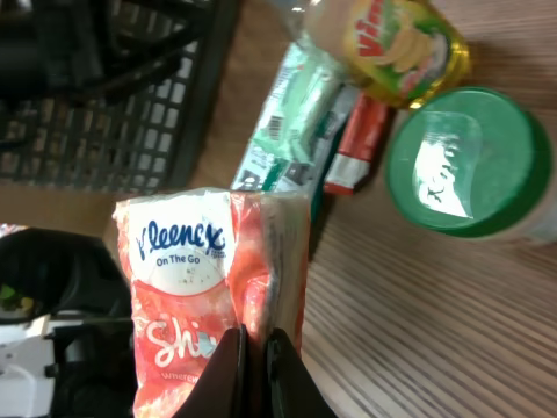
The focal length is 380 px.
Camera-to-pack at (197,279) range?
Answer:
10.3 centimeters
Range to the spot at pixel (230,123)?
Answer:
50.0 centimeters
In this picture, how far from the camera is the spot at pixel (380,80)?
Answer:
23.5 centimeters
